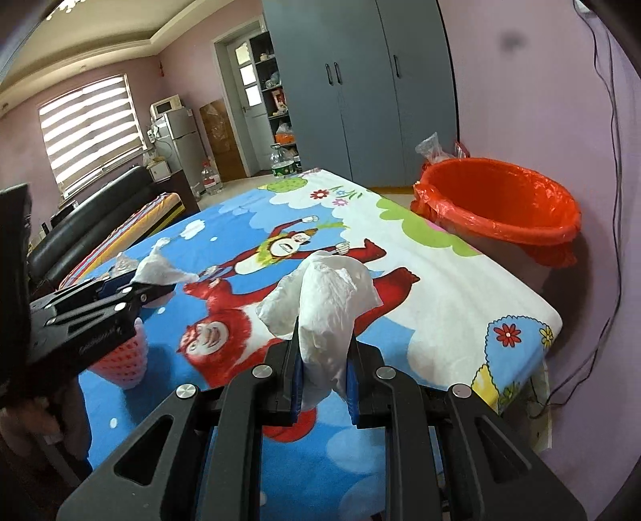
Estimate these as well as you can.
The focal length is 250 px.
With the point at (210, 387) as zero, what's the depth of the point at (171, 126) (metres)? Round it.
2.3
Find the depth of the red liner seen at (501, 204). I need it in metres. Round it.
0.4
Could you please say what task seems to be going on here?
Picking up crumpled tissues
What depth would a depth sensor at the camera report for the point at (212, 173) (metres)? Round it.
2.9
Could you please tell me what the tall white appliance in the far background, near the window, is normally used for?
Keeping food cold
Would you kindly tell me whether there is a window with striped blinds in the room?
Yes, there is a window with striped blinds on the left.
